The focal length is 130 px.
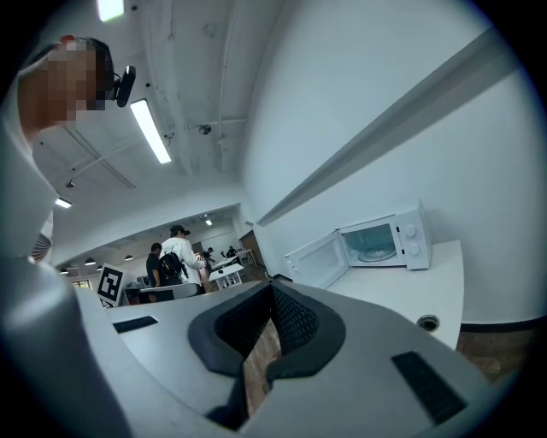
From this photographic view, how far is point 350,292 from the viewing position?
47.4cm

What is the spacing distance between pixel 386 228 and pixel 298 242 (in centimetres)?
134.9

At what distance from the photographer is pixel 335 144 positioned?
0.763 metres

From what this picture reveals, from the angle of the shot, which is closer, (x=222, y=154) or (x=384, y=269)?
(x=384, y=269)

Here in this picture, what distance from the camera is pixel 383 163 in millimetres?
642

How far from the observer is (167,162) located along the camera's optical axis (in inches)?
69.99

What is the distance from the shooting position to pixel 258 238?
3.243 metres

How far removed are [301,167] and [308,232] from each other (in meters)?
0.831

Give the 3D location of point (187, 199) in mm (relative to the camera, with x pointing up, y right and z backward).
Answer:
(465, -2149, -2865)

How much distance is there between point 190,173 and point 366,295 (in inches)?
150.93

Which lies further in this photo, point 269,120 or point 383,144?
point 269,120

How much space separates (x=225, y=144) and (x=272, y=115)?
1.470 metres

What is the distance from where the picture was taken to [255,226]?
10.732 ft

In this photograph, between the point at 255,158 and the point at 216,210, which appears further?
the point at 216,210

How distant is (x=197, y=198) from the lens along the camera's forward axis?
295.2 centimetres

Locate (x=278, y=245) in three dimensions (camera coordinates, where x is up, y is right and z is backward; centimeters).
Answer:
(-59.7, 9.8, -275.1)

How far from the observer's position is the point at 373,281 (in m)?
0.463

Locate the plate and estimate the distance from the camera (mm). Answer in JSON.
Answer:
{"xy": [376, 254], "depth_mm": 601}
